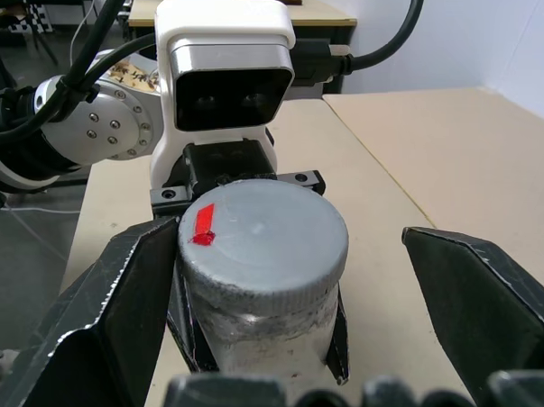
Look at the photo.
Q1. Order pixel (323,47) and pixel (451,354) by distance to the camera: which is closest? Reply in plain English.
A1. Measured from the camera, the closer of pixel (323,47) and pixel (451,354) is pixel (451,354).

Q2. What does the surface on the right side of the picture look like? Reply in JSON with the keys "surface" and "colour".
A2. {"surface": "tabletop", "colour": "light beige"}

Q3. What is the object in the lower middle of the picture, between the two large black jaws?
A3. A jar with a screw-on lid

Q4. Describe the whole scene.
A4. A jar with a grey lid marked by a small piece of red tape stands between black gripper jaws. Behind it is another robot arm with a white housing, a dark camera-like front and thick black cables. Pale tabletops and a white wall fill the background.

